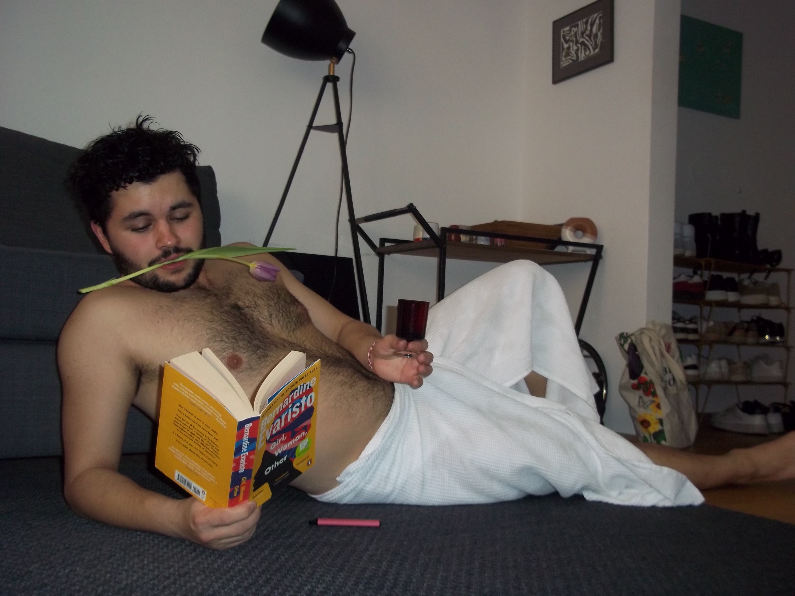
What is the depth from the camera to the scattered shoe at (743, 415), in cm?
310.3
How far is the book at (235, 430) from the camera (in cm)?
106.9
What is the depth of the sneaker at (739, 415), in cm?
310.3
